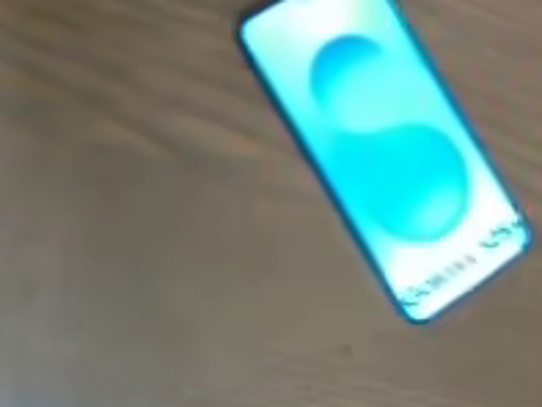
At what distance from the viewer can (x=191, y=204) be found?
0.383 metres

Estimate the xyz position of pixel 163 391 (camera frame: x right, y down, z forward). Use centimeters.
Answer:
(-4.4, 7.7, 37.0)

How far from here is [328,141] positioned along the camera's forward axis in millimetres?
397

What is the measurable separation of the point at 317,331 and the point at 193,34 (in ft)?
0.462

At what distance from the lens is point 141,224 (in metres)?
0.375

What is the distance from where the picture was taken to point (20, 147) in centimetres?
36.4

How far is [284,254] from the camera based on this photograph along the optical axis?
0.392 metres

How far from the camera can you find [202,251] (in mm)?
382

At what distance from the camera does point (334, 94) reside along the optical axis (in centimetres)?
40.0

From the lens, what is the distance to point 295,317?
0.391 metres

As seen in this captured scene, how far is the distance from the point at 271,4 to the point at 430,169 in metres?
0.104

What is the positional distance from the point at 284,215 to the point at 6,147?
0.121 metres

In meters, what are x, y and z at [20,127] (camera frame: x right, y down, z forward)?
(-0.103, -0.031, 0.365)

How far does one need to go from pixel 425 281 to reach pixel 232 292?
88 millimetres

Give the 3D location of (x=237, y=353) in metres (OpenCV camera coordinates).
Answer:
(-0.014, 0.063, 0.381)

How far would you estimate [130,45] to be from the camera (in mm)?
383

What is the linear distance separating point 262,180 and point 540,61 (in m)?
0.157
